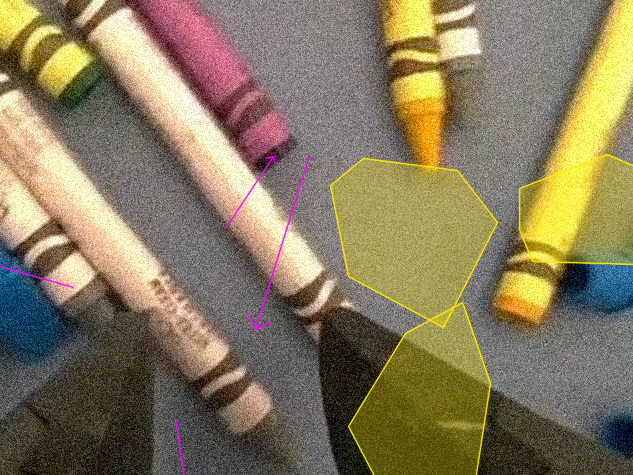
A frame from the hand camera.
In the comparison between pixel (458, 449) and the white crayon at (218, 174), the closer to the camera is pixel (458, 449).
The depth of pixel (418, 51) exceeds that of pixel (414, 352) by 4.0 cm.
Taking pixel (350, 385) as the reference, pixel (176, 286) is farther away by 2.1 cm.
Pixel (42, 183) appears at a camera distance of 10.5 cm.
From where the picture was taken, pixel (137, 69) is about 11.2 cm away.
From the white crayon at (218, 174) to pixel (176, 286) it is 2.0 cm.
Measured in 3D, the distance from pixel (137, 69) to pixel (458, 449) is 7.5 cm.
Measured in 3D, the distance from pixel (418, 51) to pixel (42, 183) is 7.0 cm.
